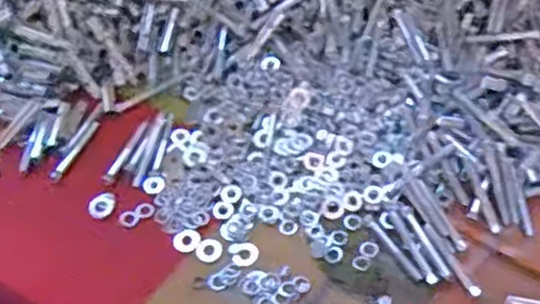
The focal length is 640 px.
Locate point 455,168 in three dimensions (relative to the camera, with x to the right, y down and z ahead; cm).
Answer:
(13.1, 1.2, 44.0)

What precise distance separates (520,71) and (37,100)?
0.37m

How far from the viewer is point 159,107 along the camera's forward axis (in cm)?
50.1

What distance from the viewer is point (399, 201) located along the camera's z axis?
43.8 centimetres

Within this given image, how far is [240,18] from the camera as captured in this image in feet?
1.68

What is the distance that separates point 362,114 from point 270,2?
120 mm

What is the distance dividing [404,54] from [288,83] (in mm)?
94

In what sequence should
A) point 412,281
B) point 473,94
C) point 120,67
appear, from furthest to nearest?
point 120,67 > point 473,94 > point 412,281

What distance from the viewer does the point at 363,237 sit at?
1.418ft

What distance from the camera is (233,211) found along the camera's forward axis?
0.45 meters

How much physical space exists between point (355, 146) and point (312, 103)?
0.05 metres

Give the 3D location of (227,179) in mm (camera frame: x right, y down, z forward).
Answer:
(-30, 19, 462)

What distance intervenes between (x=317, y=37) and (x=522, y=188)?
0.19 m

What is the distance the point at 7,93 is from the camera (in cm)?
51.7

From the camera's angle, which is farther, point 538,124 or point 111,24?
point 111,24

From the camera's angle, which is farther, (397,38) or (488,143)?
(397,38)

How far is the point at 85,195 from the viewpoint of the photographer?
1.530 ft

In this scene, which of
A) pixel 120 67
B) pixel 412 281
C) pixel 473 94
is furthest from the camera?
pixel 120 67

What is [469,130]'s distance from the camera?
448mm

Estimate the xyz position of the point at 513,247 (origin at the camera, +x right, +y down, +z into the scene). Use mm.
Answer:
(163, 64, 413)

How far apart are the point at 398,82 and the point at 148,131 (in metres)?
0.19

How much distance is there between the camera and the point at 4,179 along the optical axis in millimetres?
488

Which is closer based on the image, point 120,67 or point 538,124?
point 538,124
